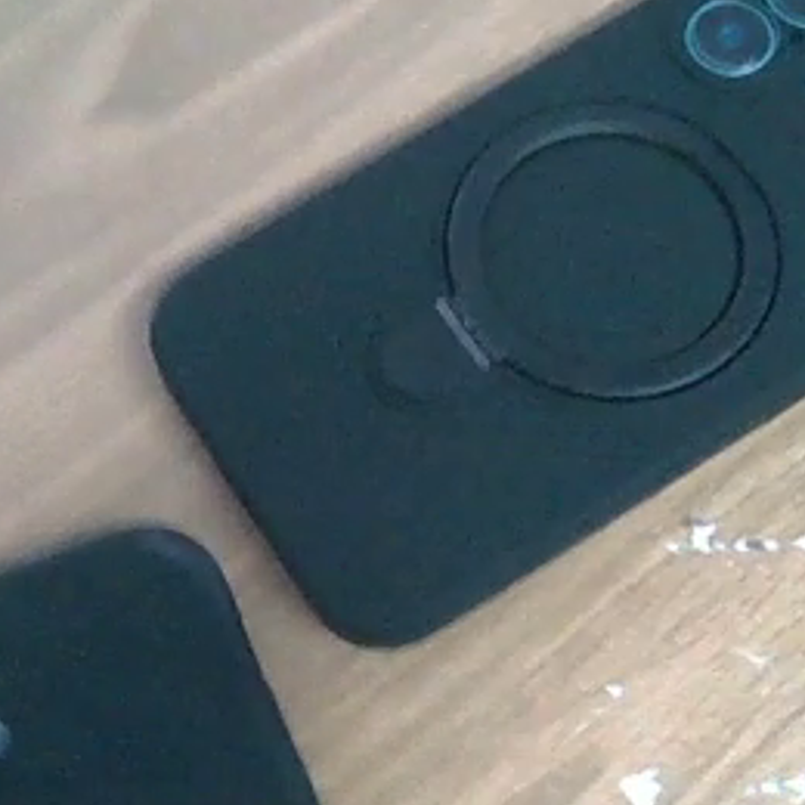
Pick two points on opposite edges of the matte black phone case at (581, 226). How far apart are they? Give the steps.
True size: about 7.5 cm
Edge pixels: (496, 88), (720, 448)
Apparent size = sqrt((720 - 496)^2 + (448 - 88)^2) = 424 px
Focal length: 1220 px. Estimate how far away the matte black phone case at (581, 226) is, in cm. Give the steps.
Depth = focal length * true size / apparent size = 1220 * 7.5 / 424 = 21.6 cm
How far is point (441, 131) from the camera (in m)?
0.212
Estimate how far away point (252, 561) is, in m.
0.205
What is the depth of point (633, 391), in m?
0.199
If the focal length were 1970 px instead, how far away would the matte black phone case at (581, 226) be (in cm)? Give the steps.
Depth = focal length * true size / apparent size = 1970 * 7.5 / 424 = 34.8 cm
